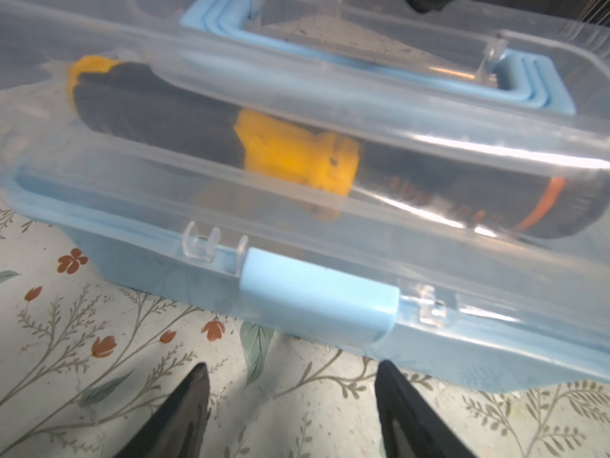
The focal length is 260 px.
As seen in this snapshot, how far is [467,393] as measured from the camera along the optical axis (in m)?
0.15

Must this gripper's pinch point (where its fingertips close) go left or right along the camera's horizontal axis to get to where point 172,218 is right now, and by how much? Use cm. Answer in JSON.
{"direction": "left", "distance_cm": 4.0}

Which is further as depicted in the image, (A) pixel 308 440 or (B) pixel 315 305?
(A) pixel 308 440

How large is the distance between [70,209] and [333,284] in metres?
0.10

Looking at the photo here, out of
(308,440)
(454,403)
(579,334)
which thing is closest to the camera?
(579,334)

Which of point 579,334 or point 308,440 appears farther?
point 308,440

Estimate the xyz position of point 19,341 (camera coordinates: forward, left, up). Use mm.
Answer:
(125, 148, -54)

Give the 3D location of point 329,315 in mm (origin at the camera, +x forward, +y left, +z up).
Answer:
(78, -7, -24)

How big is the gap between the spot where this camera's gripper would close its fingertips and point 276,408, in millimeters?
48

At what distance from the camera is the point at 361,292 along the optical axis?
77 millimetres

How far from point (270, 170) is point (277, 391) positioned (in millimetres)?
108

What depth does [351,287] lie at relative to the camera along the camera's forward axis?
0.08 meters

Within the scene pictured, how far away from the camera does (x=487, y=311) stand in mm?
87

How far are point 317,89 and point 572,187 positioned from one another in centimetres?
7.6

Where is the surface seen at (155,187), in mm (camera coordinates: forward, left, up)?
(82, 50, 13)

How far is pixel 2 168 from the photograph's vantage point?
90 mm

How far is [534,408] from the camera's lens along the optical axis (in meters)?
0.15

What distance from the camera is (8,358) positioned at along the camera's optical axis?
0.395 ft

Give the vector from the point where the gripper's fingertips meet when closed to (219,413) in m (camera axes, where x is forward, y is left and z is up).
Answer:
(0.029, 0.036, -0.032)

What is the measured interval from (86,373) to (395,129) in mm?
170

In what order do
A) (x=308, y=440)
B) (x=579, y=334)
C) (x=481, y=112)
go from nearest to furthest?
(x=481, y=112), (x=579, y=334), (x=308, y=440)

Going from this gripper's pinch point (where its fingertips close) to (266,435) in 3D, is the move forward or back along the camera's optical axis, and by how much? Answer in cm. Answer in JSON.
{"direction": "forward", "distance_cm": 2.7}

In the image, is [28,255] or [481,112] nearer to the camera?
[481,112]

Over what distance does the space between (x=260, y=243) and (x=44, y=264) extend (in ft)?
0.53

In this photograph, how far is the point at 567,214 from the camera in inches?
3.17

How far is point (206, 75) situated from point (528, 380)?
0.561ft

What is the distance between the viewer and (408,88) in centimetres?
6.8
